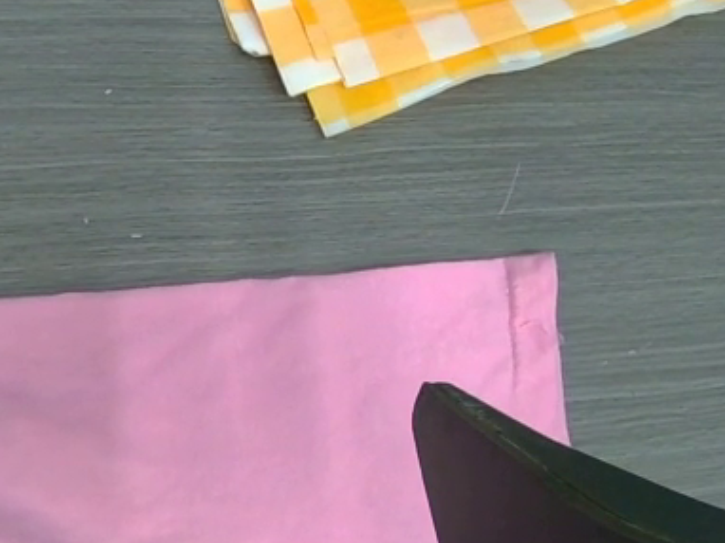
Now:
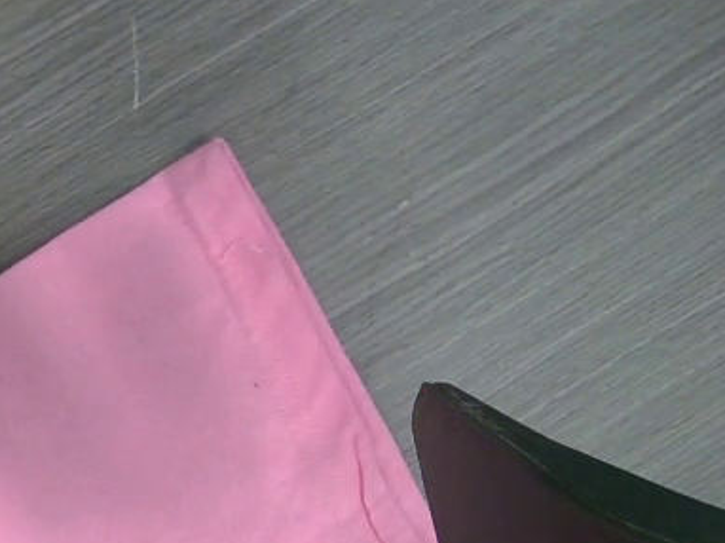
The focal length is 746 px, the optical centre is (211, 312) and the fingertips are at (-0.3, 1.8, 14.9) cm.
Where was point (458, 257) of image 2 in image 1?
[653, 402]
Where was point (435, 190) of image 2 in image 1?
[653, 353]
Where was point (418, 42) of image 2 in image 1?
[672, 260]
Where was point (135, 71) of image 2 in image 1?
[509, 193]
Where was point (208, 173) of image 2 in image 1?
[541, 270]
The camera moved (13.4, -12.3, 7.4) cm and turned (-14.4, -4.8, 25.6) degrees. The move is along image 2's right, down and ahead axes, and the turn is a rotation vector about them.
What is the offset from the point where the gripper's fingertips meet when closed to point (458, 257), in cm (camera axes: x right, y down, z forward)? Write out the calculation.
Same point in image 1: (653, 402)
Lens distortion: small
Without the rotation = (653, 402) rotated by (14.4, 4.8, -25.6) degrees = (710, -15)
Parallax in y = -15 - 257 = -272 px
Pixels from centre = -15 - 312 = -327 px
Depth = (focal length × move down - pixels from centre × move ahead) / parallax = (746 × (-12.3) - (-327) × 7.4) / (-272) = (-9175.8 - (-2419.8)) / (-272) = -6756 / (-272) = 24.8 cm
Right of the camera = (x - centre x) × depth / focal length = (458 - 211) × 24.8 / 746 = 8.2 cm
Down from the camera = (y - centre y) × depth / focal length = (257 - 312) × 24.8 / 746 = -1.8 cm
Offset = (right, down, depth) - fingertips = (8.2, -1.8, 24.8) - (-0.3, 1.8, 14.9) = (8.5, -3.6, 9.9) cm
Between the fingers? no
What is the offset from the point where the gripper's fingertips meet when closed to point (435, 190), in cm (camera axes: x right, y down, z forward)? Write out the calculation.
Same point in image 1: (653, 353)
Lens distortion: small
Without the rotation = (653, 353) rotated by (14.4, 4.8, -25.6) degrees = (694, -68)
Parallax in x = 694 - 435 = 259 px
Pixels from centre = 694 - 211 = 483 px
Depth = (focal length × move right - pixels from centre × move ahead) / parallax = (746 × 13.4 - 483 × 7.4) / 259 = (9996.4 - 3574.2) / 259 = 6422.2 / 259 = 24.8 cm
Right of the camera = (x - centre x) × depth / focal length = (435 - 211) × 24.8 / 746 = 7.4 cm
Down from the camera = (y - centre y) × depth / focal length = (190 - 312) × 24.8 / 746 = -4.1 cm
Offset = (right, down, depth) - fingertips = (7.4, -4.1, 24.8) - (-0.3, 1.8, 14.9) = (7.7, -5.9, 9.9) cm
Between the fingers? no
